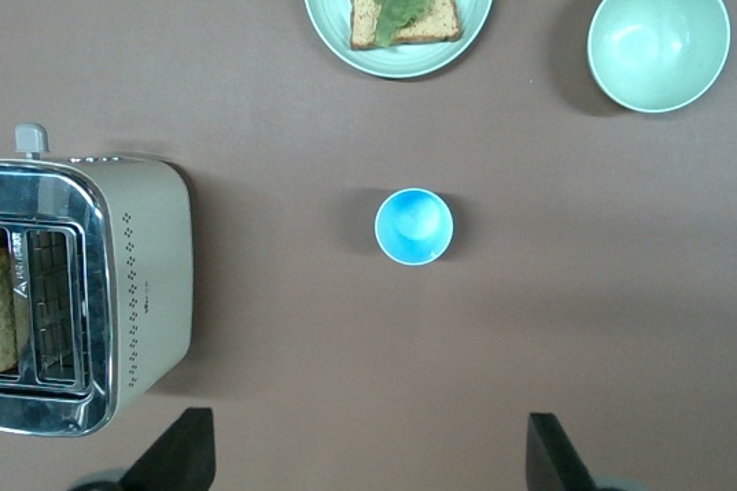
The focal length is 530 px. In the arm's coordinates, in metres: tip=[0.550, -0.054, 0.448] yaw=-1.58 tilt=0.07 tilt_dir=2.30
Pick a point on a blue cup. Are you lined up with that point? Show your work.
Blue cup: pixel (415, 220)
Where the gripper would land: (416, 243)
Gap right in the image: about -0.001 m
Gap up in the image: about 0.025 m
Image right, in the arm's axes = (cos(yaw), sin(yaw)) = (cos(-1.58), sin(-1.58)) = (-0.009, -1.000)
Image up, in the arm's axes = (-sin(yaw), cos(yaw)) = (1.000, -0.009)
Move = gap right * image right + gap up * image up = -0.001 * (-0.009, -1.000) + 0.025 * (1.000, -0.009) = (0.025, 0.001) m
New position = tip + move = (0.550, -0.054) + (0.025, 0.001) = (0.575, -0.053) m
Distance to move = sqrt(0.025^2 + 0.001^2) = 0.025 m
Lined up (within 0.02 m)? 0.025 >= 0.02, so no
